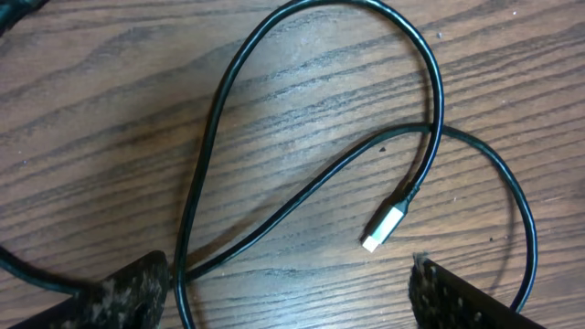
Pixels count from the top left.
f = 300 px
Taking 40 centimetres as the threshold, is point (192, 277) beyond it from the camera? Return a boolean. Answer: false
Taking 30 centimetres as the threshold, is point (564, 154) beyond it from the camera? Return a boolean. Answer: false
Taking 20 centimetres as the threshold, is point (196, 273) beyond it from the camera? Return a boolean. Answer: false
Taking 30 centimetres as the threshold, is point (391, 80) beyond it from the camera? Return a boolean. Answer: false
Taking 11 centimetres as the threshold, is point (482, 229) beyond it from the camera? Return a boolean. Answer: true
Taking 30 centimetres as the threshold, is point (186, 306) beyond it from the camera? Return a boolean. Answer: false
